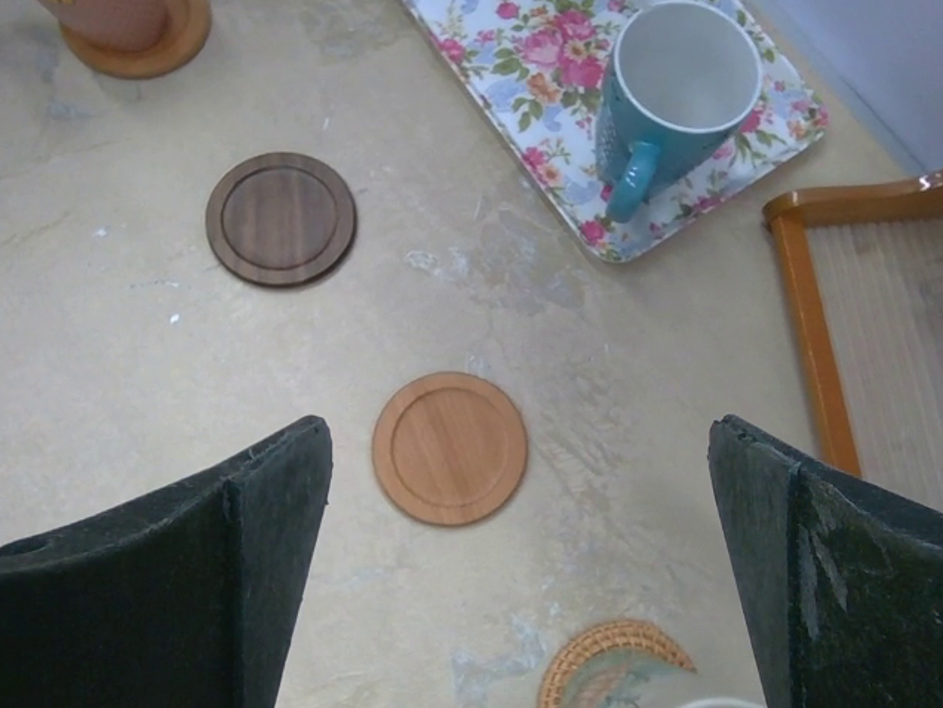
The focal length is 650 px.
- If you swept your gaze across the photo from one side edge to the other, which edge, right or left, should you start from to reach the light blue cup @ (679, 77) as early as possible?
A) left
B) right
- B
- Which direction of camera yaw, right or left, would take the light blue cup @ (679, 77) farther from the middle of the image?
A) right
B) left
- B
